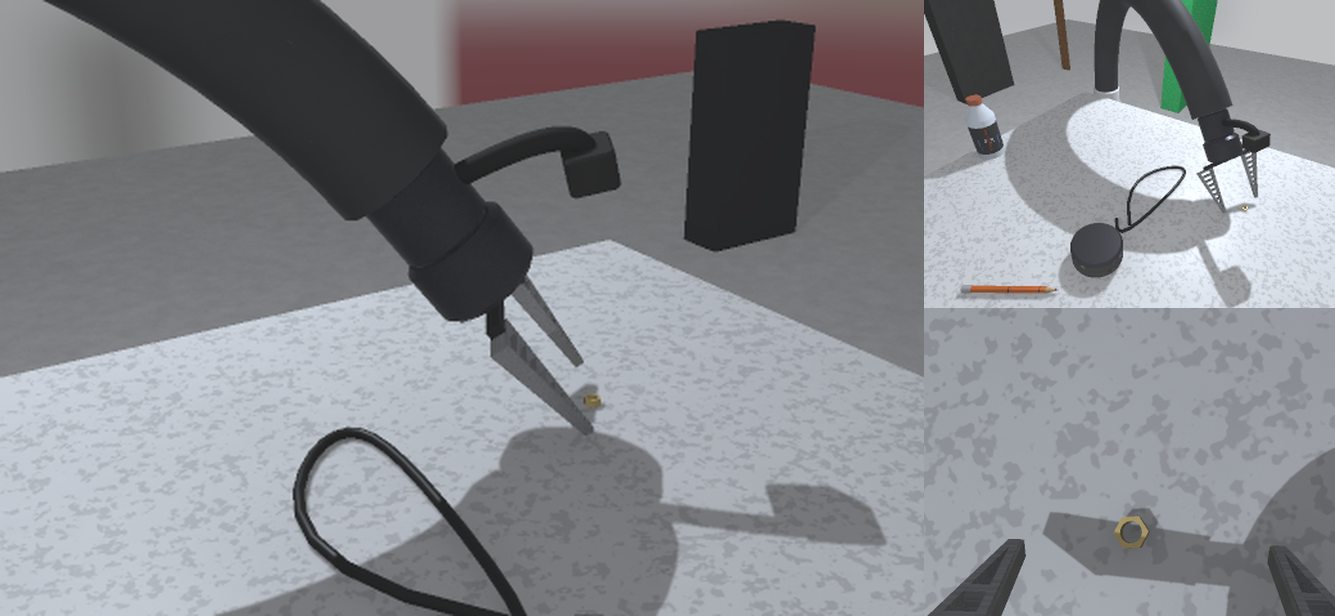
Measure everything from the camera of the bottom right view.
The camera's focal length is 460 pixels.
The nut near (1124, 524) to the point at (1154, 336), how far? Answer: 6.7 centimetres
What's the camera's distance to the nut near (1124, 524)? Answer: 14.7 centimetres
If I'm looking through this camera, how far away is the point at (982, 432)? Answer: 16.5 centimetres
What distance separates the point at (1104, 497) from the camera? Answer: 15.4 centimetres
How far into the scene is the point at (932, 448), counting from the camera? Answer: 16.6 centimetres
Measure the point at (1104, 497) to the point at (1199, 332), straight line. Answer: 6.6 centimetres
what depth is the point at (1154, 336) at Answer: 16.2 centimetres
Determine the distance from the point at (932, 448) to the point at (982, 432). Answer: 1.9 centimetres
